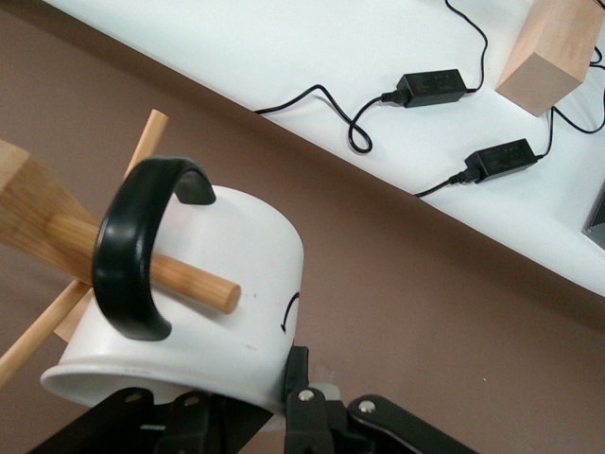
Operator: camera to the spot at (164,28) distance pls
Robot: 0.550 m.
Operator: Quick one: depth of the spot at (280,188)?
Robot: 0.491 m.
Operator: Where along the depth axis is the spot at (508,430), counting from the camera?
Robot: 0.454 m.
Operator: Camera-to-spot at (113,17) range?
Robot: 0.539 m.
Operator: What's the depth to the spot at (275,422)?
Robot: 0.159 m.
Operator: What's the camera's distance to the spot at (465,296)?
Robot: 0.501 m.
